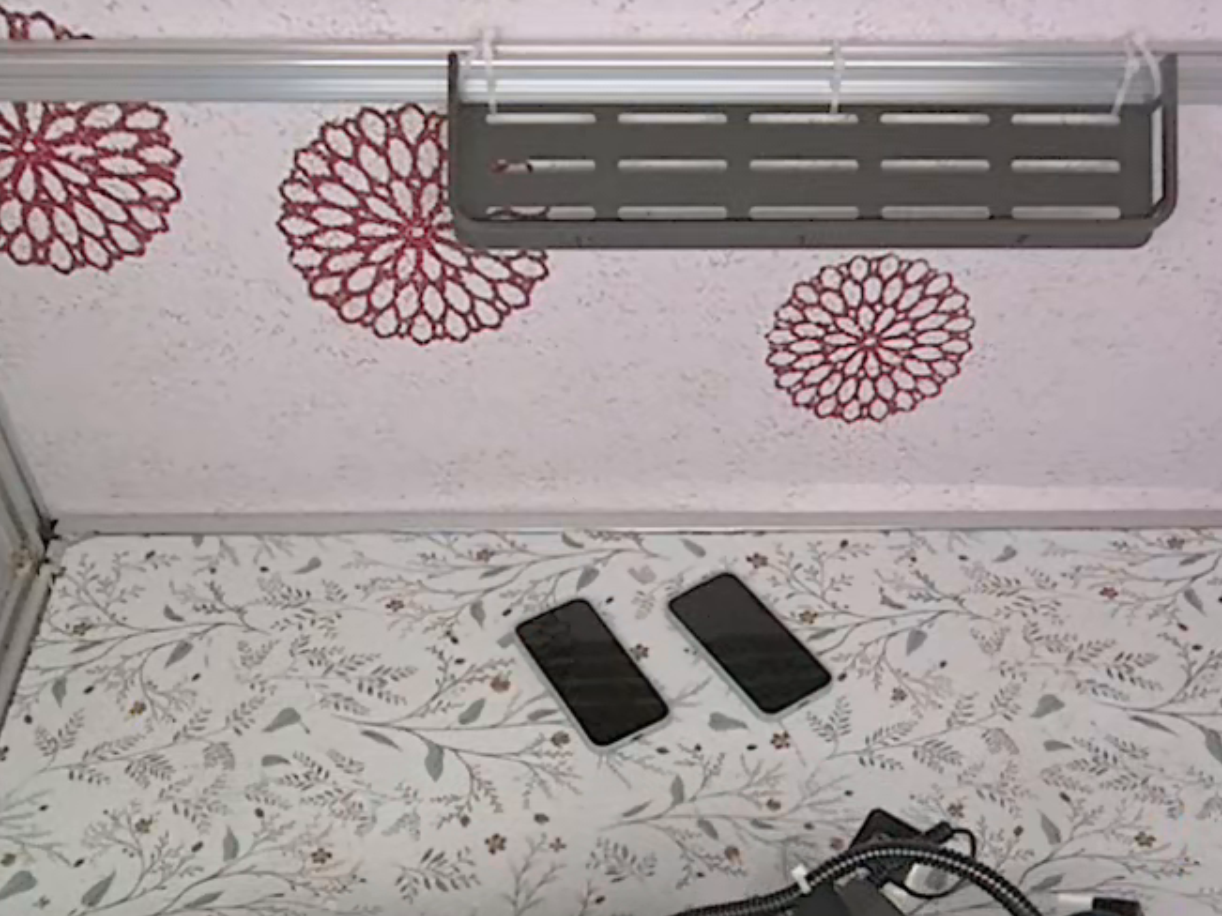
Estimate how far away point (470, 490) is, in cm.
125.5
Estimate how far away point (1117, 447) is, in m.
1.23
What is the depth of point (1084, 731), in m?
1.10
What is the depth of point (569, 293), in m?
1.11
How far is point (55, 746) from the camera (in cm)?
108.3
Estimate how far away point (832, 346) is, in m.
1.16
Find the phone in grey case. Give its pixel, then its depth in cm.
(605, 689), 111.9 cm
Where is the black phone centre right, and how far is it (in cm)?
(748, 639), 114.6 cm
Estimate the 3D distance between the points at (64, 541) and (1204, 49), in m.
1.00
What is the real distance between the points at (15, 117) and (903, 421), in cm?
73.0
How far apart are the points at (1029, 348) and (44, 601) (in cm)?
85.8
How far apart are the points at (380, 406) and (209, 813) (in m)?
0.37
